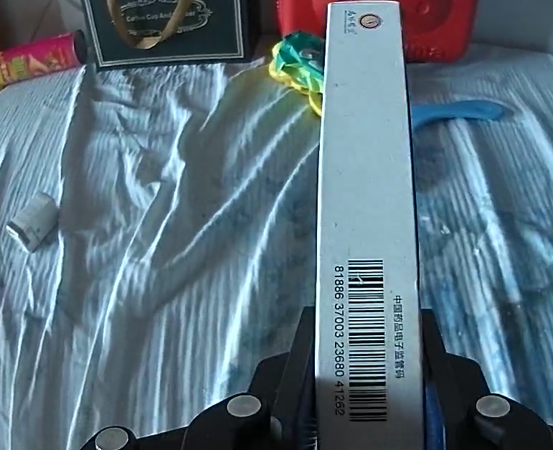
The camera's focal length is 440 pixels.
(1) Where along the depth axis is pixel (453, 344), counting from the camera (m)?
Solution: I'd estimate 0.327 meters.
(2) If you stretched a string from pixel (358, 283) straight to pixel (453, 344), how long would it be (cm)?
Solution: roughly 27.5 centimeters
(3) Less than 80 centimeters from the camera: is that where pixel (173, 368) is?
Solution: Yes.
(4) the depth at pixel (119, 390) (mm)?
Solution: Pixel (119, 390) sits about 326 millimeters away.
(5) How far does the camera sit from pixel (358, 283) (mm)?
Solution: It's about 94 millimeters away.
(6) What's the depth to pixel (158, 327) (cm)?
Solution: Roughly 36.4 centimeters.
